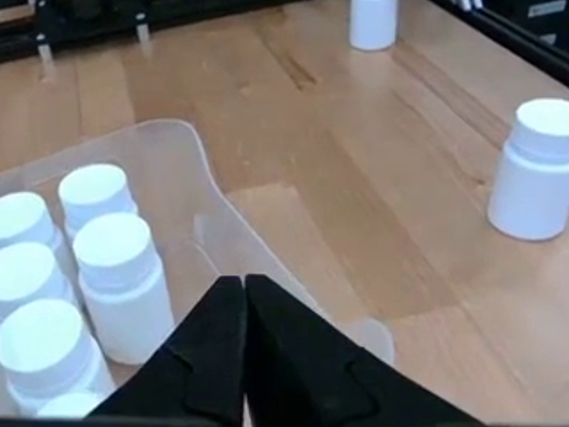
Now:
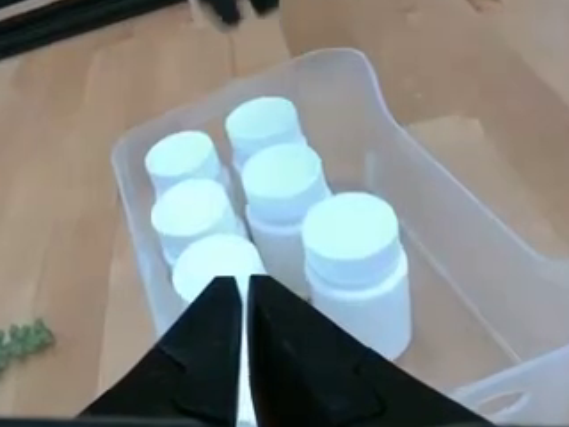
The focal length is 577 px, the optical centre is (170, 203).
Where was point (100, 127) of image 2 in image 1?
out of view
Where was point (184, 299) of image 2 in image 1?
[3, 367]
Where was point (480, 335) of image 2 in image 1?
hidden
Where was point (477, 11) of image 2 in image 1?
[298, 91]
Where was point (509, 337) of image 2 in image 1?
hidden
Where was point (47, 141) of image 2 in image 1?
out of view
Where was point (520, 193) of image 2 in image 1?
[326, 257]
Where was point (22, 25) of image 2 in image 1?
out of view
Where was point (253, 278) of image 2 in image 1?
on the gripper
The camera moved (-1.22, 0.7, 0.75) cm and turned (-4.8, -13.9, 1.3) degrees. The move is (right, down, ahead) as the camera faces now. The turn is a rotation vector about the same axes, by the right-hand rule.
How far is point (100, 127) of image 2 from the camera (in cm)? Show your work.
In image 1: out of view, so can't triangulate
Depth by eye ≈ 48.3 cm
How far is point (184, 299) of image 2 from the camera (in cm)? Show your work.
In image 1: (3, 367)
Lens distortion: small
Without the rotation = (3, 367) rotated by (4.8, 13.9, -1.3) degrees = (152, 313)
Parallax in x = 152 − 184 = -32 px
Pixels from centre = 152 − 170 = -18 px
Depth = (focal length × move right − pixels from centre × move ahead) ÷ parallax = (577 × (-1.22) − (-18) × 0.75) ÷ (-32) = (-703.94 − (-13.5)) ÷ (-32) = -690.44 ÷ (-32) = 21.6 cm
